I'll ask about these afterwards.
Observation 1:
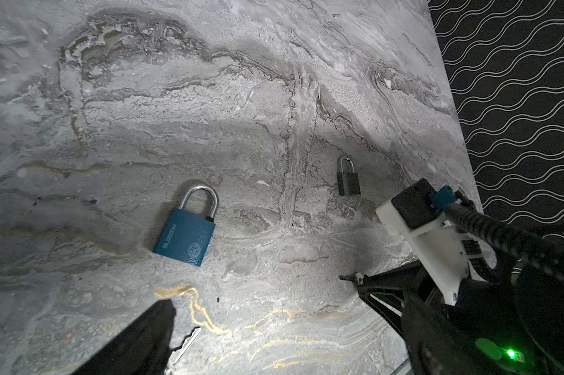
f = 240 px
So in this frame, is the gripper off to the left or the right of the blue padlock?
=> right
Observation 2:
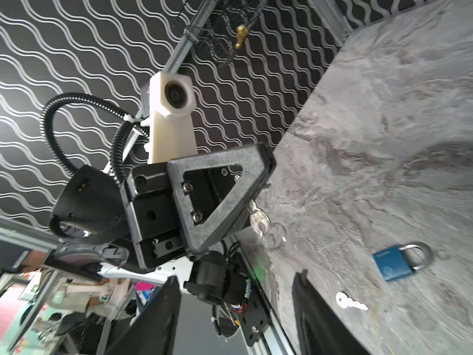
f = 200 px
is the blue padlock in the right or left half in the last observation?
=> right
